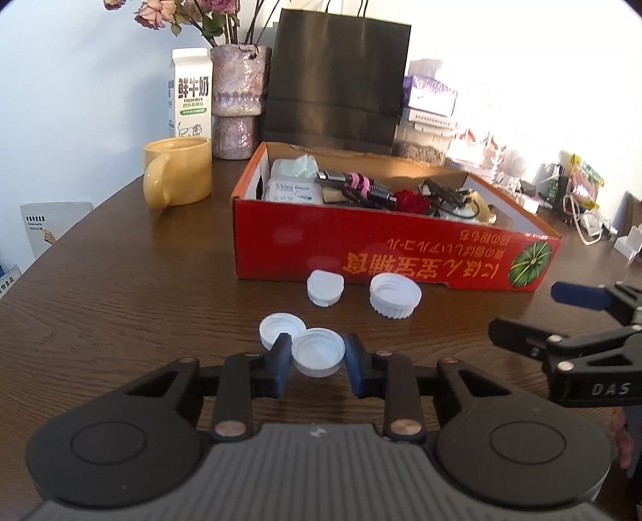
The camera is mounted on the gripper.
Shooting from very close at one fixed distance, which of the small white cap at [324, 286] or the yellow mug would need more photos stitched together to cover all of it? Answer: the yellow mug
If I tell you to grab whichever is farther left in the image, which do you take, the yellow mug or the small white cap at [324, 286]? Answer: the yellow mug
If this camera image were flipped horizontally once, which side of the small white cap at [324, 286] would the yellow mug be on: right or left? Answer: right
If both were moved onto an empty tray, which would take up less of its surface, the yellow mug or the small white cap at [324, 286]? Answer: the small white cap
